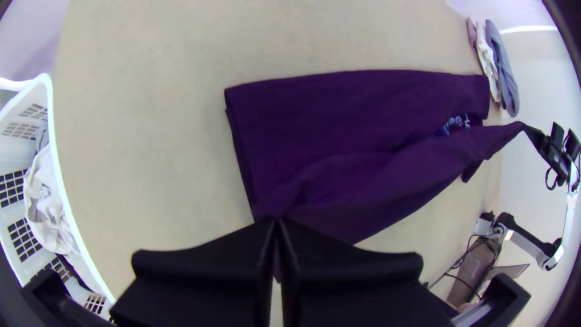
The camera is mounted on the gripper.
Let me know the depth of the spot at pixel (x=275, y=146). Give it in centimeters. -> I'd say 20.6 centimeters.
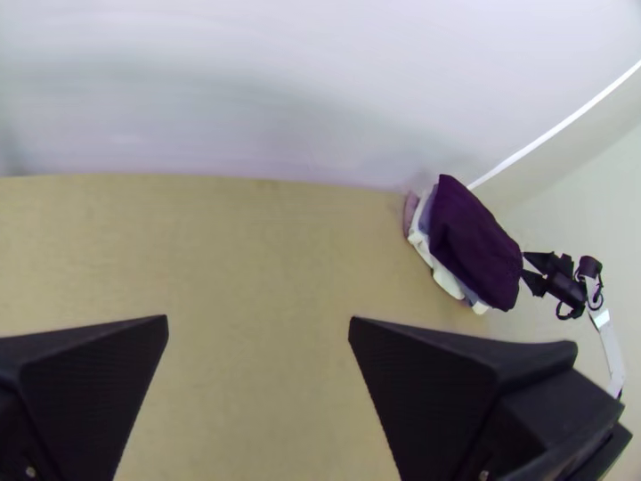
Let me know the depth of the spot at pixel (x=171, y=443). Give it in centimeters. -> I'd say 28.3 centimeters.
